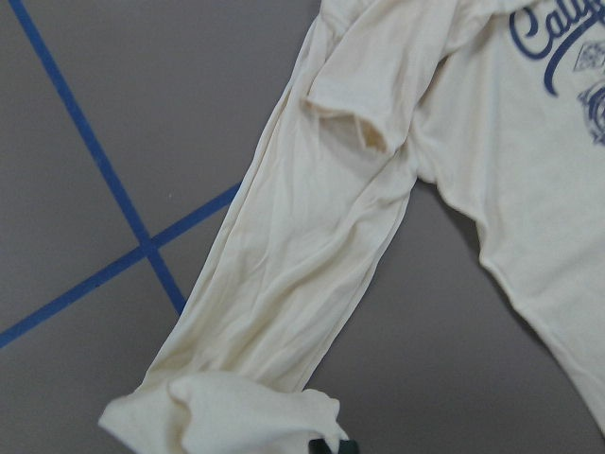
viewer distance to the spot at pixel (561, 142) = 14 inches
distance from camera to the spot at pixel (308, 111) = 14 inches
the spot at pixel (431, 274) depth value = 14 inches
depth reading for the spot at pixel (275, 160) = 14 inches
